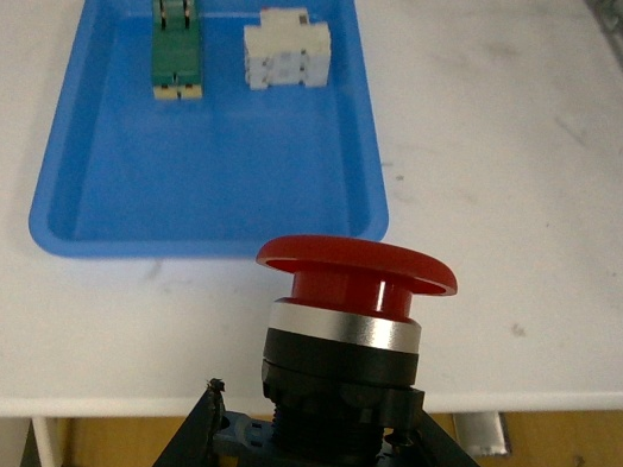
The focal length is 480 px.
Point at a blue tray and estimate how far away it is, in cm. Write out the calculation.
Pixel: (227, 180)
Edges: (52, 128), (375, 128)
Size in the image = 375 − 52 = 323 px
True size ≈ 25.1 cm
Depth = focal length × true size ÷ size in the image = 480 × 25.1 ÷ 323 = 37.3 cm
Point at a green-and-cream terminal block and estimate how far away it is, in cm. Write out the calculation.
Pixel: (175, 55)
Edges: (151, 49), (201, 49)
Size in the image = 201 − 151 = 50 px
True size ≈ 4.3 cm
Depth = focal length × true size ÷ size in the image = 480 × 4.3 ÷ 50 = 41.3 cm
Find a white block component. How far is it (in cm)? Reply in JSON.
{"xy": [285, 52], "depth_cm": 39.7}
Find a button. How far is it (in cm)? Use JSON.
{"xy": [354, 267], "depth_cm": 7.8}
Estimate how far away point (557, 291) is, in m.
0.34
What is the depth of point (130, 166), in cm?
38.8
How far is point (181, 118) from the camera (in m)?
0.41
